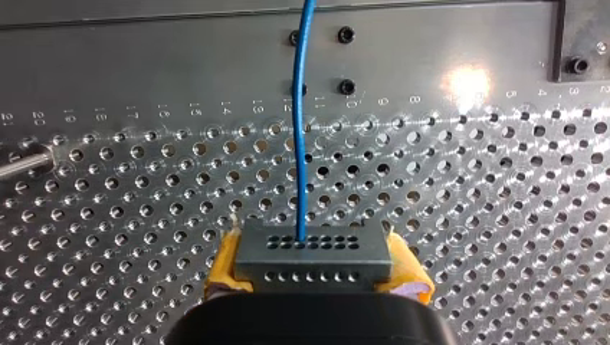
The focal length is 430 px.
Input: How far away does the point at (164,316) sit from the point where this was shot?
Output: Somewhere near 31.8 centimeters.
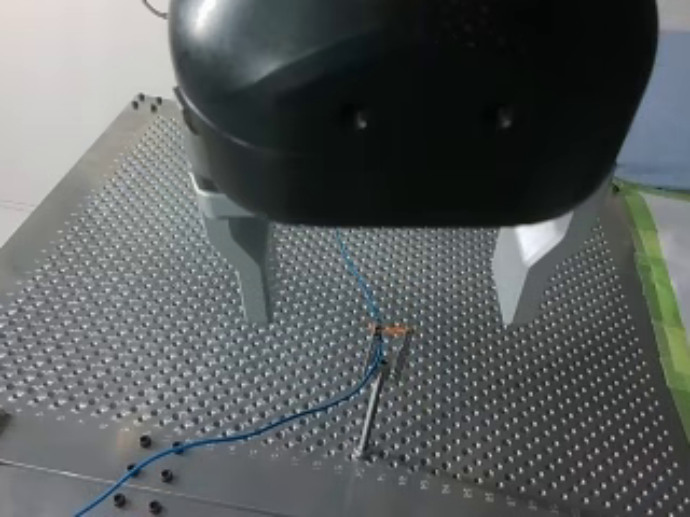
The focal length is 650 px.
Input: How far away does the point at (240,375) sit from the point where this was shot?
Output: Somewhere near 66.9 centimeters.
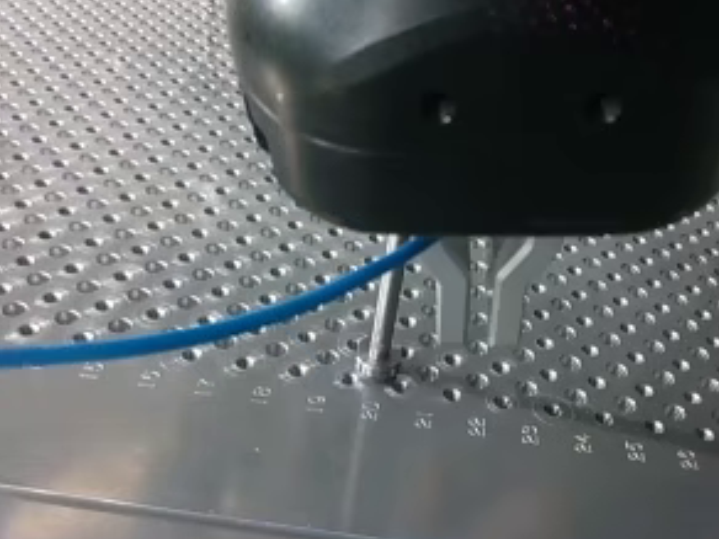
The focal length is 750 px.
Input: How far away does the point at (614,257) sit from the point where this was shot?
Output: Somewhere near 37.9 centimeters.
